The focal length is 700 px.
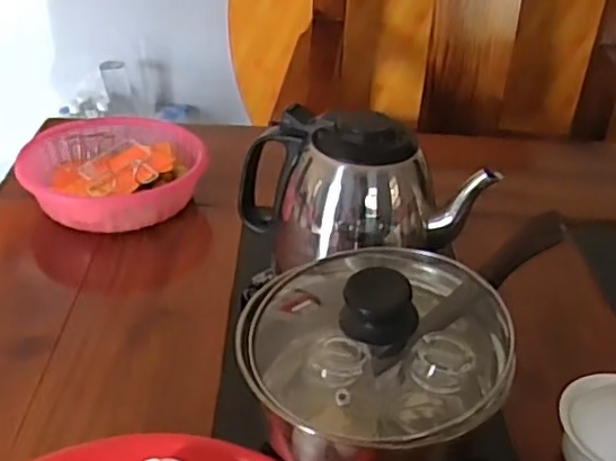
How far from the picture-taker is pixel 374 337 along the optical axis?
40.2 centimetres

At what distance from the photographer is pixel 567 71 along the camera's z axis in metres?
1.62

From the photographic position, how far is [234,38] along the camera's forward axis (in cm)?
166.8

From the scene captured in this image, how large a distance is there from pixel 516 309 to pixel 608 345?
0.08 m

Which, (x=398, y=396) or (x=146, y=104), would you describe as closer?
(x=398, y=396)

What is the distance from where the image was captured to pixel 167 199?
2.164 ft

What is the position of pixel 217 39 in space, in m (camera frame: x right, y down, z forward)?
(-0.229, -0.488, 1.837)

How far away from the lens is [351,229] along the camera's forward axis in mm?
530

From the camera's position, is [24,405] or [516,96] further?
[516,96]

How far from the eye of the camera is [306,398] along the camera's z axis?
1.390 ft

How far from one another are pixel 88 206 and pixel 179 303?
5.58 inches

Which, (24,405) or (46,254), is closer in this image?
(24,405)

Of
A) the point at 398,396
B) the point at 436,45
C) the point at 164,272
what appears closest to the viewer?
the point at 398,396

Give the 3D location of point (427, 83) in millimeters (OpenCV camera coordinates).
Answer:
(253, -311, 1497)

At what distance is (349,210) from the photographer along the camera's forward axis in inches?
20.85

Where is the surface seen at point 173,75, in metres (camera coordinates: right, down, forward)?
(-0.348, -0.403, 1.873)

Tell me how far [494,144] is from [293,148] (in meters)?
0.95

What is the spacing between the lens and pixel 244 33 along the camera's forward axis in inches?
65.42

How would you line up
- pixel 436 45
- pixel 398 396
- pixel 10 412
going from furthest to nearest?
pixel 436 45
pixel 10 412
pixel 398 396

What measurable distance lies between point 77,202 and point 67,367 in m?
0.18

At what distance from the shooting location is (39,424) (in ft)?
1.55

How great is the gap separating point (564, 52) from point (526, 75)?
10.9 cm

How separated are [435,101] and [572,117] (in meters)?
0.35
